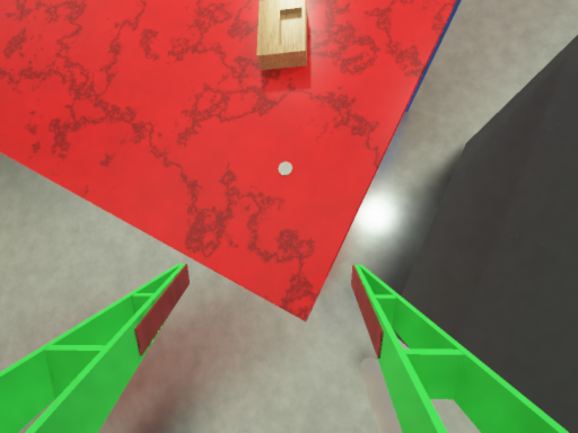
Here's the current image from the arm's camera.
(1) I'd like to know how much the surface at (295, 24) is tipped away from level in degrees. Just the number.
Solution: 0
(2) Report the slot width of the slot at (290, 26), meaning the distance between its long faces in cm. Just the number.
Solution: 3.5
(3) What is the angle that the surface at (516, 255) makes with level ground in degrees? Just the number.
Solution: 90
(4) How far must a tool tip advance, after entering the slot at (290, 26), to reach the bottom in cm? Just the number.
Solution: 0.8
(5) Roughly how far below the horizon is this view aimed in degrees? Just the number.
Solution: 75
